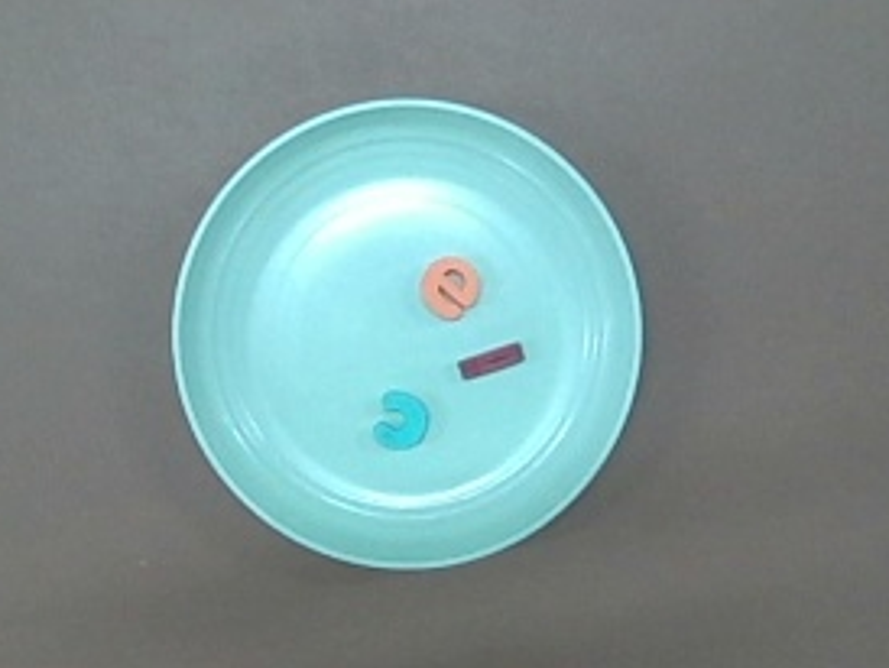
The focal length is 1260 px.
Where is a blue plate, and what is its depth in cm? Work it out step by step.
Position in the image: (329, 325)
Endpoints: (242, 169), (570, 497)
Span in the image = √((570 - 242)² + (497 - 169)²) = 464 px
Physical span ≈ 19.7 cm
Depth = focal length · physical span / span in the image = 1260 · 19.7 / 464 = 53.5 cm
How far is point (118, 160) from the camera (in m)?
0.540
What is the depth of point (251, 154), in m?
0.540
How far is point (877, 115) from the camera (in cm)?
53.9
